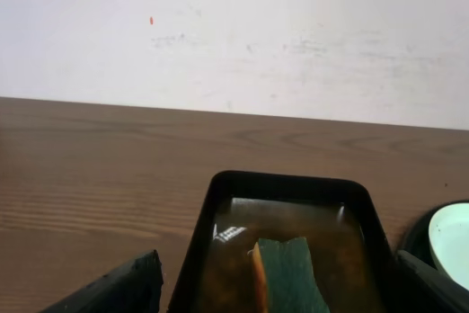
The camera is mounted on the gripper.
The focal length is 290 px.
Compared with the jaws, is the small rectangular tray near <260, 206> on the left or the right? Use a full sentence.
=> Horizontally, the small rectangular tray near <260, 206> is offset from the gripper to the left.
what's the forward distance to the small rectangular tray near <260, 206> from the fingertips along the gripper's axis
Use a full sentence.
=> The remaining forward travel before the fingers are even with the small rectangular tray near <260, 206> is 23.4cm.
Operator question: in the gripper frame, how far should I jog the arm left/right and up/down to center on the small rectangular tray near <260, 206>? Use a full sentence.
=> In the tool frame, pointing the fingers straight at the small rectangular tray near <260, 206> calls for a shift of 1.9cm left and 13.8cm down.
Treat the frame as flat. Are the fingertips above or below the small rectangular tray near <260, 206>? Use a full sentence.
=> In the frame, the fingertips are below the small rectangular tray near <260, 206>.
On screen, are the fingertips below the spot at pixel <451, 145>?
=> Yes.
